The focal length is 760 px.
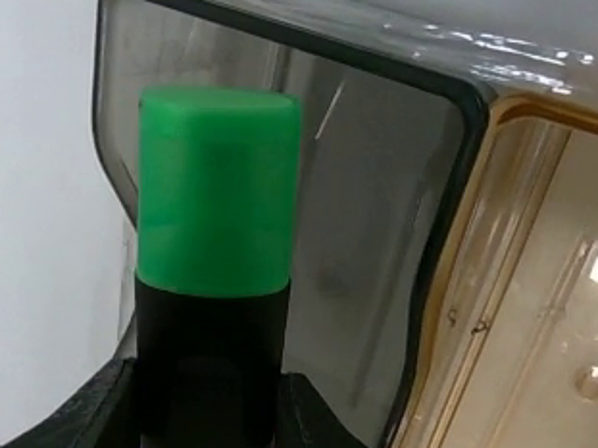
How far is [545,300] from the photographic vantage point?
0.649 feet

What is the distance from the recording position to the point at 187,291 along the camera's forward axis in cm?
12.0

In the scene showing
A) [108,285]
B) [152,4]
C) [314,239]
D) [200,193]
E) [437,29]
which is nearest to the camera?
[200,193]

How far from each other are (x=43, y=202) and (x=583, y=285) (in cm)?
17.7

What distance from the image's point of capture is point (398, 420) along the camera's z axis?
6.81 inches

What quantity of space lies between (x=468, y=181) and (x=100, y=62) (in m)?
0.078

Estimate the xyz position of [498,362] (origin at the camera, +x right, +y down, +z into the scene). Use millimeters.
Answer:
(55, 38, 209)

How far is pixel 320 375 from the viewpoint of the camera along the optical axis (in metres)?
0.234

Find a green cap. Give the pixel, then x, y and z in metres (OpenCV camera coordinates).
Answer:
(220, 200), at (-0.012, -0.003, 0.114)

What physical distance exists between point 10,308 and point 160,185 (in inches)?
7.98

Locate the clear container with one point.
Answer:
[287, 18]

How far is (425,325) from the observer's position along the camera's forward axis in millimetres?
152

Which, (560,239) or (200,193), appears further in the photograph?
(560,239)

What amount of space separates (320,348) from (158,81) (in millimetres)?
101

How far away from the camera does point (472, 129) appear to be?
0.122 meters

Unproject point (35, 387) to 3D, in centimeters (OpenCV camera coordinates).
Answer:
(-10.9, 6.8, 30.2)

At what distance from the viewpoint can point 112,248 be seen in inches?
10.11

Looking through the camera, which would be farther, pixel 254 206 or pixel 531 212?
pixel 531 212

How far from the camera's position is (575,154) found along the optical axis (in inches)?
7.23
